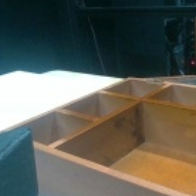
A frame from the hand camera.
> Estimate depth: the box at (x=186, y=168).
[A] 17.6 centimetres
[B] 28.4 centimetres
[B]
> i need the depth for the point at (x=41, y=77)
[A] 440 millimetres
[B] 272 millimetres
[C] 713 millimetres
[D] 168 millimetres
[C]
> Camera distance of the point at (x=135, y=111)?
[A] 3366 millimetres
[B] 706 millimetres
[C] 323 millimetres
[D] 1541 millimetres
[C]
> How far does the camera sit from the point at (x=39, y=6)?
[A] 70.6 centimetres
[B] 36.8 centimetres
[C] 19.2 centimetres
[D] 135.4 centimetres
[D]
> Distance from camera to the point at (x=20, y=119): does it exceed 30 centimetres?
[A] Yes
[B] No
[A]
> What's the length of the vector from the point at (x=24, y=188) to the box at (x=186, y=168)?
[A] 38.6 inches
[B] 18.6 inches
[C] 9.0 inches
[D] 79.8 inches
[C]
